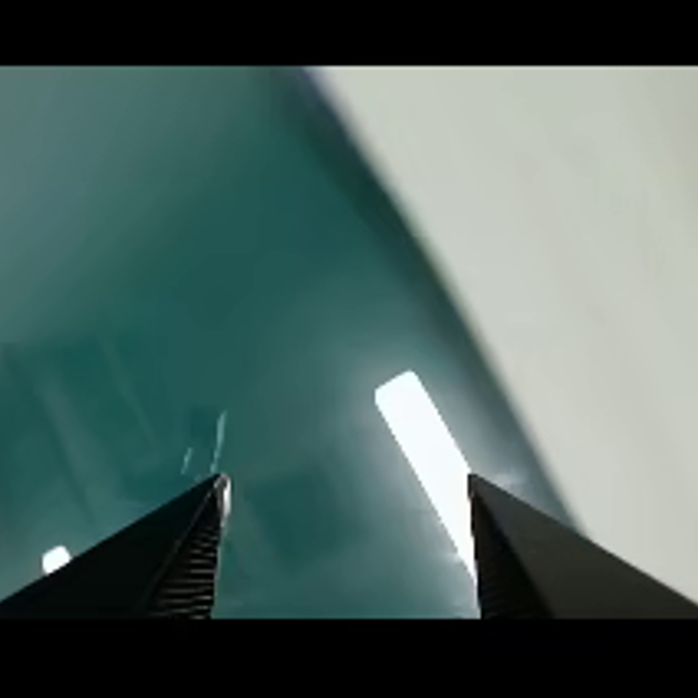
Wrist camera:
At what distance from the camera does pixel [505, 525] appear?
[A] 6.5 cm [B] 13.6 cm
B
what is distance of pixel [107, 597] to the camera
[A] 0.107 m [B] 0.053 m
A
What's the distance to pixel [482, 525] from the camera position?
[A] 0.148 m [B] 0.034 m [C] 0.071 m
A
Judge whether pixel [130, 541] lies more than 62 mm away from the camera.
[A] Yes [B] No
A
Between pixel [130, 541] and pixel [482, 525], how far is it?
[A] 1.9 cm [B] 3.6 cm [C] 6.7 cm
C
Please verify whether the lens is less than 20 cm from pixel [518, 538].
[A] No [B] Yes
B
